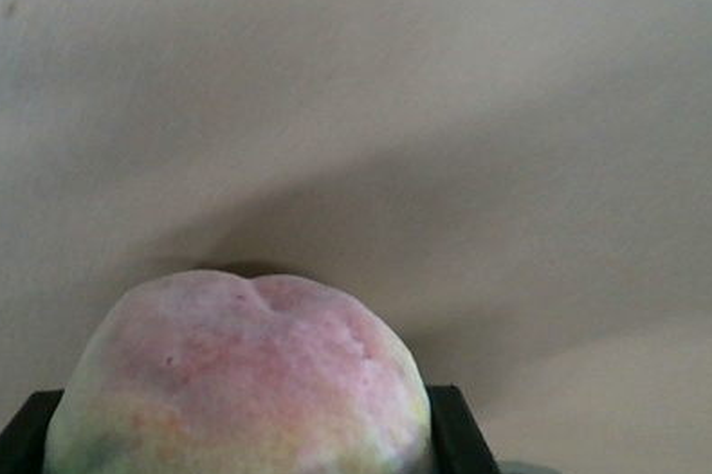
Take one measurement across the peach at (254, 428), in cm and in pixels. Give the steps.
Real span ~ 7.1 cm
Opposite edges: (51, 428), (429, 428)
Apparent span = 429 - 51 = 378 px
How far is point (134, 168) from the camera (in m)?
0.158
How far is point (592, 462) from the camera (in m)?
0.184
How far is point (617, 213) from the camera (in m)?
0.161
